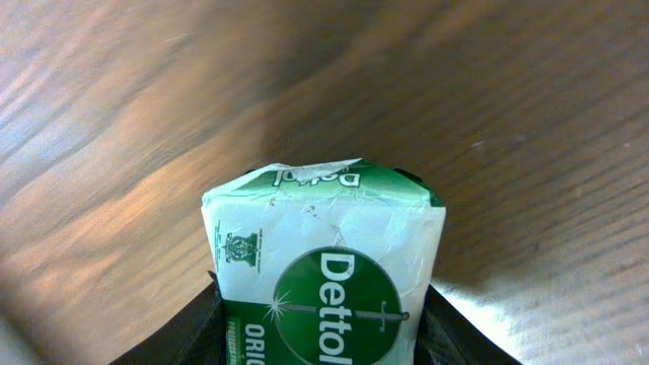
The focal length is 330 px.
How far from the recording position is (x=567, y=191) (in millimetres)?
90

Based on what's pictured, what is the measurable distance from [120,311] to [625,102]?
199 millimetres

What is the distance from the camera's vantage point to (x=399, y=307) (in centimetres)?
7.0

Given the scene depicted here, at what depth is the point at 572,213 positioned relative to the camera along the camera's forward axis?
0.091 meters

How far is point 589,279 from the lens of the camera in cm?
9.3

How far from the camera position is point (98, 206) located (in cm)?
14.1

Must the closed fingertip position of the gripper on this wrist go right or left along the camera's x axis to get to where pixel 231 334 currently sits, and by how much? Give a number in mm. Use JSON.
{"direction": "left", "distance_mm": 21}

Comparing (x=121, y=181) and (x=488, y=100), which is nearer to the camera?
(x=488, y=100)

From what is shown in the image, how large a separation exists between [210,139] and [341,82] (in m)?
0.052

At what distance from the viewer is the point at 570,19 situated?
0.083 metres

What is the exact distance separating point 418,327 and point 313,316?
2.5 centimetres

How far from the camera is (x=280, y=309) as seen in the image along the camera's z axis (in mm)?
72

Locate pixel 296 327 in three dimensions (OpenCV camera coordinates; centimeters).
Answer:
(-0.5, 3.2, 7.2)

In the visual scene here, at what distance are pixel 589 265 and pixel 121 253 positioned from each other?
17.1cm

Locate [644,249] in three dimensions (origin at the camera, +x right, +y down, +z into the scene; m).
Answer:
(0.087, 0.019, 0.088)

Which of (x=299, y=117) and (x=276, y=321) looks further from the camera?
(x=299, y=117)

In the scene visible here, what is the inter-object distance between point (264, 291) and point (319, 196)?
2.5 cm

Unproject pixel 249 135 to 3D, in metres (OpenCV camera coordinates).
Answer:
(-0.025, -0.016, 0.114)

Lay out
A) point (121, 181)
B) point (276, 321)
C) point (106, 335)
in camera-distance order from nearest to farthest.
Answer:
point (276, 321) → point (121, 181) → point (106, 335)

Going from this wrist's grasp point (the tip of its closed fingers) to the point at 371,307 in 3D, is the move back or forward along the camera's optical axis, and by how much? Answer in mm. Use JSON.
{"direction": "back", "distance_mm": 25}

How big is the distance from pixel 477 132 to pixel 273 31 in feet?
0.229

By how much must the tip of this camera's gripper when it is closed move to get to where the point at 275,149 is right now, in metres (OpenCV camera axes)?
(-0.015, -0.046, 0.017)

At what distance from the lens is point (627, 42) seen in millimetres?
81

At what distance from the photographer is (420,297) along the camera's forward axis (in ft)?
0.233

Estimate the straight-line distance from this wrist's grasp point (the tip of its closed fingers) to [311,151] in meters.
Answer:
0.047

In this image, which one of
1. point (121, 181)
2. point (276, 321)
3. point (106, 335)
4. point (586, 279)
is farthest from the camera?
point (106, 335)

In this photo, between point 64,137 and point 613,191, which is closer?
point 613,191
